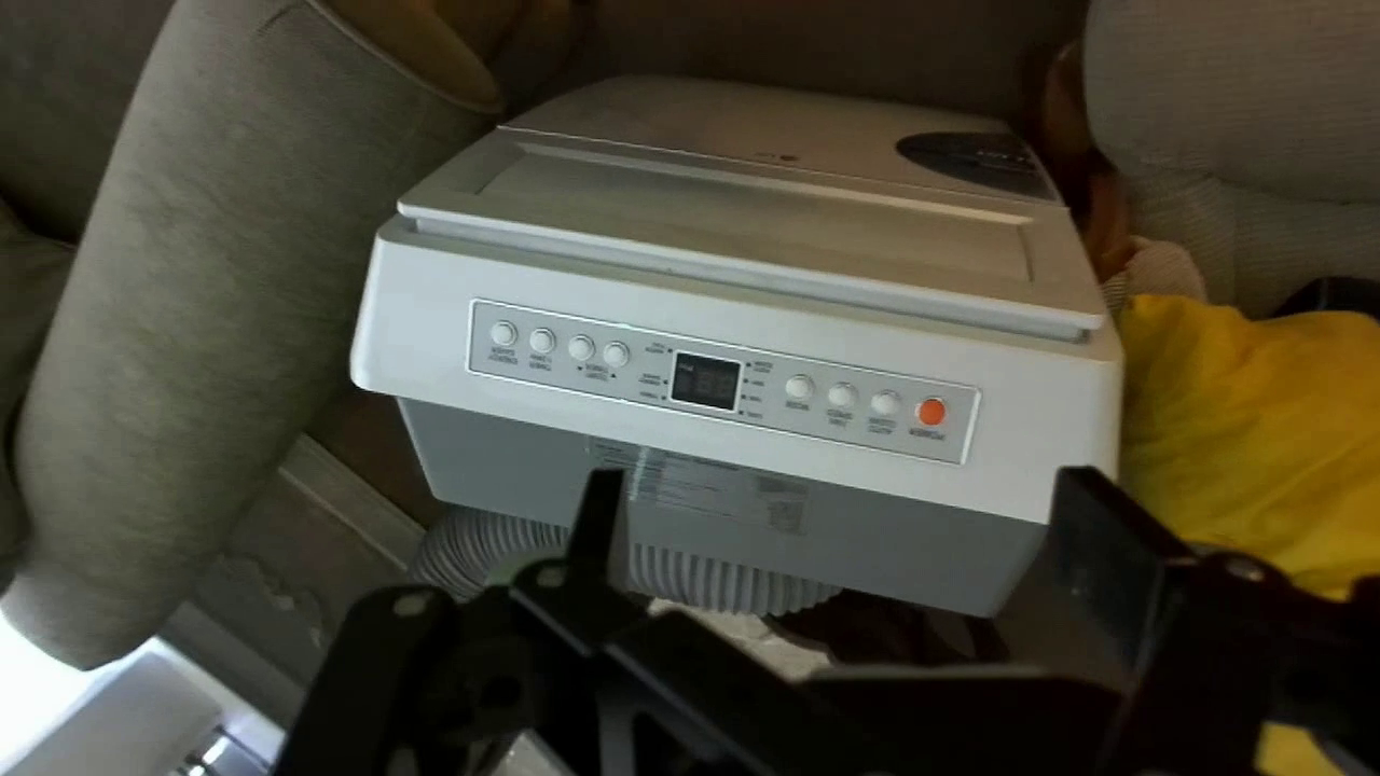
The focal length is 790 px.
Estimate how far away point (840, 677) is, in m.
0.093
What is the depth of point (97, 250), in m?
0.688
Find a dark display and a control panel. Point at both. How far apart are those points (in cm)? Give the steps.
Dark display: pixel (705, 382), depth ≈ 48.3 cm
Control panel: pixel (772, 393), depth ≈ 47.8 cm
Gap across the image ≈ 4.1 cm
Depth gap = 48.3 − 47.8 = 0.5 cm
Distance = √(gap across the image² + depth gap²) = √(4.1² + 0.5²) = 4.1 cm
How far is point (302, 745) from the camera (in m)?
0.082
